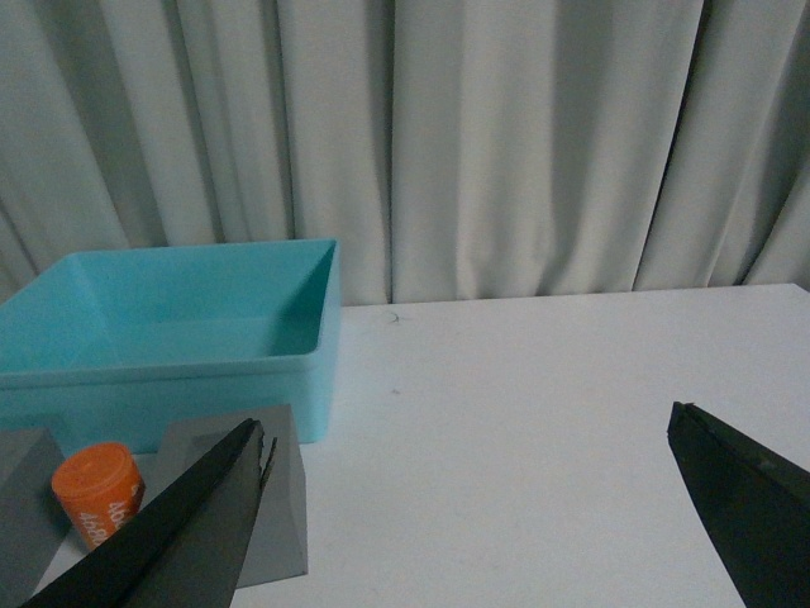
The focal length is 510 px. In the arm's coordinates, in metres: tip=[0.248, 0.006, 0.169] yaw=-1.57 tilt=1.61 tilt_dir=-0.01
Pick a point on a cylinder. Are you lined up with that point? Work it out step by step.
Cylinder: at (100, 492)
Spot straight below the gripper: below the image
Gap right in the image: about -0.208 m
Gap up in the image: about 0.149 m
Image right, in the arm's axes = (cos(yaw), sin(yaw)) = (cos(-1.57), sin(-1.57)) = (0.001, -1.000)
Image up, in the arm's axes = (-sin(yaw), cos(yaw)) = (1.000, 0.001)
Move = gap right * image right + gap up * image up = -0.208 * (0.001, -1.000) + 0.149 * (1.000, 0.001) = (0.149, 0.208) m
New position = tip + move = (0.248, 0.006) + (0.149, 0.208) = (0.397, 0.214) m
Length of the move = sqrt(0.149^2 + 0.208^2) = 0.256 m
Lined up (within 0.02 m)? 0.256 >= 0.02, so no
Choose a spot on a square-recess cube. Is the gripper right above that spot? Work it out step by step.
Square-recess cube: at (281, 522)
Spot straight below the gripper: below the image
Gap right in the image: about -0.093 m
Gap up in the image: about 0.140 m
Image right, in the arm's axes = (cos(yaw), sin(yaw)) = (cos(-1.57), sin(-1.57)) = (0.001, -1.000)
Image up, in the arm's axes = (-sin(yaw), cos(yaw)) = (1.000, 0.001)
Move = gap right * image right + gap up * image up = -0.093 * (0.001, -1.000) + 0.140 * (1.000, 0.001) = (0.140, 0.093) m
New position = tip + move = (0.248, 0.006) + (0.140, 0.093) = (0.388, 0.099) m
Length of the move = sqrt(0.140^2 + 0.093^2) = 0.168 m
Lined up (within 0.02 m)? 0.168 >= 0.02, so no
